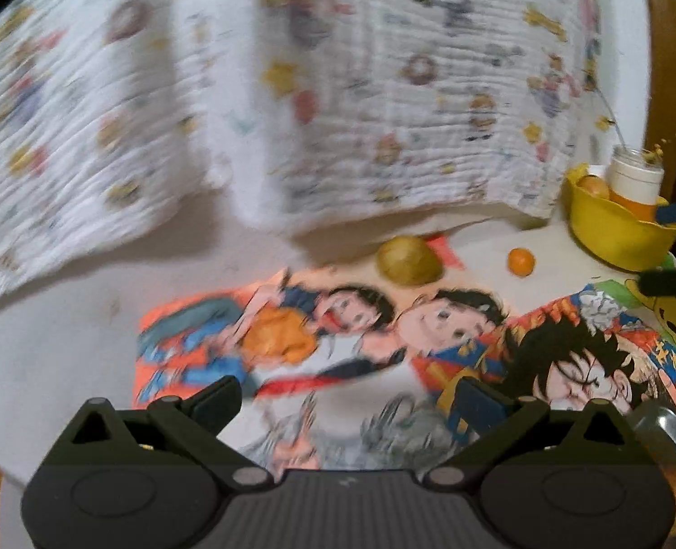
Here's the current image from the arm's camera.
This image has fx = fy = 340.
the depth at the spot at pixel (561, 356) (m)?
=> 0.248m.
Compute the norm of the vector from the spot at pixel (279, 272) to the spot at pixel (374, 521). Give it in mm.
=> I'd say 334mm.
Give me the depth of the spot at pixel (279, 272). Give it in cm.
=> It's 36.6cm away.
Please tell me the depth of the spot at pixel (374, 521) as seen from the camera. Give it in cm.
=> Roughly 4.3cm.
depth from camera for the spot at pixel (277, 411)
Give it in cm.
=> 23.3cm or so.
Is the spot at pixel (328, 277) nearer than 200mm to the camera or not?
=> No
